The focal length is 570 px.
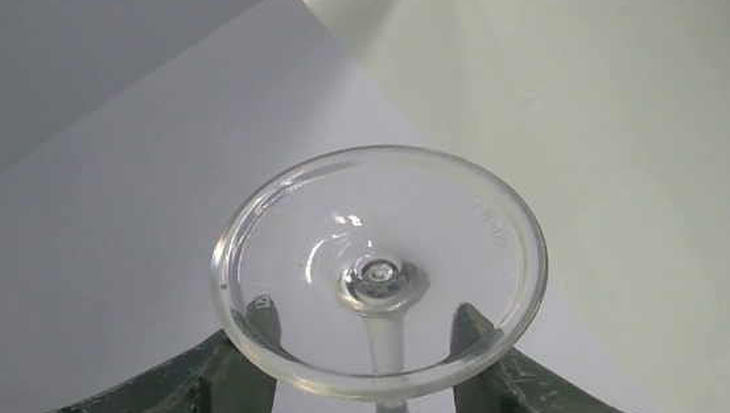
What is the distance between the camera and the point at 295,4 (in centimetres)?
88.9

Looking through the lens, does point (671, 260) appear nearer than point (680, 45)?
Yes

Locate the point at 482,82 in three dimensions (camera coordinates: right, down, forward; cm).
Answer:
(18.9, -19.7, 92.1)

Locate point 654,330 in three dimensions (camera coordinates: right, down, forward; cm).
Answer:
(43.5, 18.6, 82.4)

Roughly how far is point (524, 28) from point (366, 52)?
28.2 centimetres

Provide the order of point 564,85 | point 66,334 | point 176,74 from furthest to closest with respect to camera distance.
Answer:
point 564,85, point 176,74, point 66,334

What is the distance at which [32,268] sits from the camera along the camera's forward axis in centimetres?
72.5

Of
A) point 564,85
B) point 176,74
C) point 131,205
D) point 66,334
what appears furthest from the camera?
point 564,85

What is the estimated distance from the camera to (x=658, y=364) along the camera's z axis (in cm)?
80.8

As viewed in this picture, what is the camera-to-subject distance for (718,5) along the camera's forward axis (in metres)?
1.041

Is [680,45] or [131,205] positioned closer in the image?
[131,205]

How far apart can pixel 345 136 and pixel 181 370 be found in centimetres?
73.1

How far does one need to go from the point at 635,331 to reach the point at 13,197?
0.886 m

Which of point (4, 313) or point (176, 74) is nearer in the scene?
point (4, 313)

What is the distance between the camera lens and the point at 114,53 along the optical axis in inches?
29.54

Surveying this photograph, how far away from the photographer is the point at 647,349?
0.814 meters

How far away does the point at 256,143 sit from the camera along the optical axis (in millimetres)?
802

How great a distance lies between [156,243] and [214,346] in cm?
66.7

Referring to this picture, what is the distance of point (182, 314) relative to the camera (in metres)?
0.712

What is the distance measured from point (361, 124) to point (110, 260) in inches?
15.02

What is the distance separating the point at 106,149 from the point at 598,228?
72.4 centimetres

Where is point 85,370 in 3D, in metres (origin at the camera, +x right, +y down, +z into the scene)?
(-0.337, 0.198, 0.683)

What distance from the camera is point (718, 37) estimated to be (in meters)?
1.019
